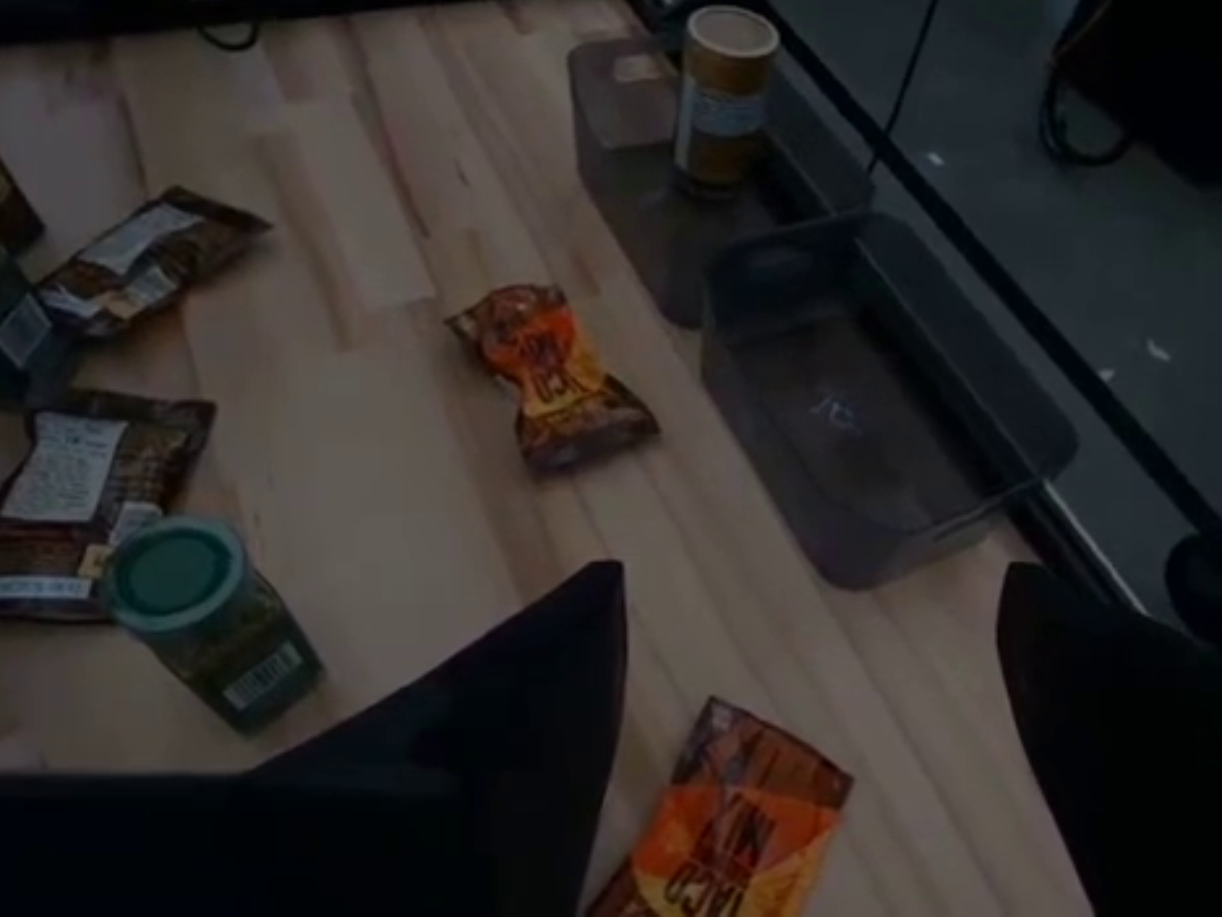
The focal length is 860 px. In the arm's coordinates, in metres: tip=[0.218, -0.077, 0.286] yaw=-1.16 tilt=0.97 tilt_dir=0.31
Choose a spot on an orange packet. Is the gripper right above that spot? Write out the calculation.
Orange packet: pixel (727, 855)
Spot straight below the gripper: (659, 901)
Error right in the image ≈ 0.027 m
Error up in the image ≈ 0.017 m
Image right, in the arm's axes = (cos(yaw), sin(yaw)) = (cos(-1.16), sin(-1.16)) = (0.399, -0.917)
Image up, in the arm's axes = (-sin(yaw), cos(yaw)) = (0.917, 0.399)
Move = error right × image right + error up × image up = 0.027 × (0.399, -0.917) + 0.017 × (0.917, 0.399) = (0.026, -0.018) m
New position = tip + move = (0.218, -0.077) + (0.026, -0.018) = (0.244, -0.095) m
Length of the move = √(0.026² + (-0.018)²) = 0.032 m
Lined up (within 0.02 m)? 0.032 ≥ 0.02, so no
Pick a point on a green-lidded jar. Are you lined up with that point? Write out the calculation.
Green-lidded jar: pixel (189, 594)
Spot straight below the gripper: (659, 901)
Error right in the image ≈ -0.172 m
Error up in the image ≈ 0.076 m
Image right, in the arm's axes = (cos(yaw), sin(yaw)) = (cos(-1.16), sin(-1.16)) = (0.399, -0.917)
Image up, in the arm's axes = (-sin(yaw), cos(yaw)) = (0.917, 0.399)
Move = error right × image right + error up × image up = -0.172 × (0.399, -0.917) + 0.076 × (0.917, 0.399) = (0.001, 0.188) m
New position = tip + move = (0.218, -0.077) + (0.001, 0.188) = (0.219, 0.111) m
Length of the move = √(0.001² + 0.188²) = 0.188 m
Lined up (within 0.02 m)? 0.188 ≥ 0.02, so no
